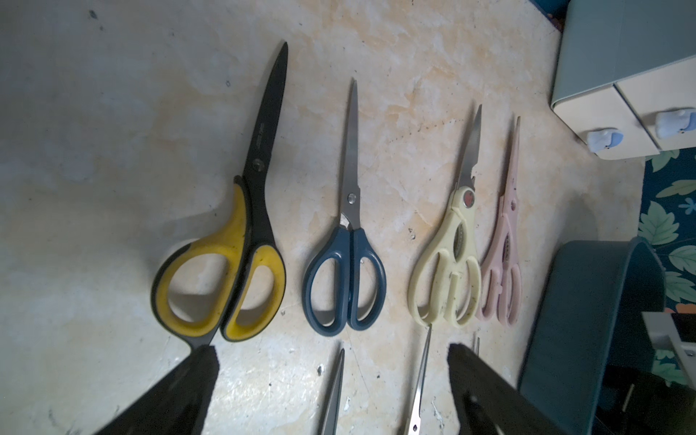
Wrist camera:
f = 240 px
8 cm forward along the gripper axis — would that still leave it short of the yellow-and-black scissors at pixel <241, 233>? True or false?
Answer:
False.
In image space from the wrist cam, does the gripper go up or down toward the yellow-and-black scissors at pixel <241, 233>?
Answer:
Up.
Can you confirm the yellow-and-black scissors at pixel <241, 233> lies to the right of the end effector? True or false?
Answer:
False.
